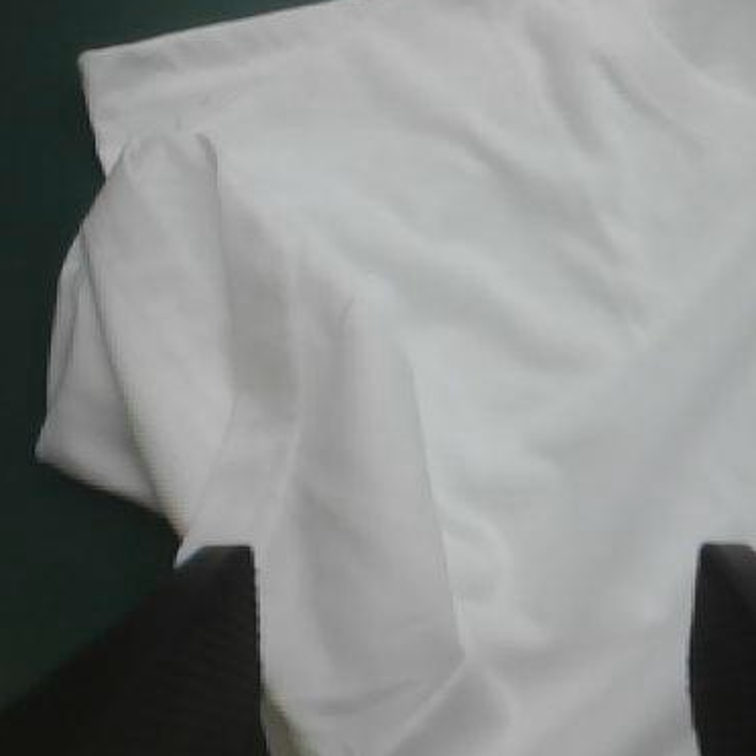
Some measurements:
Depth reading at the T-shirt at (633, 242)? 34.8 centimeters
Sideways distance, fingertips to the T-shirt at (633, 242)? Right: 5.6 centimeters
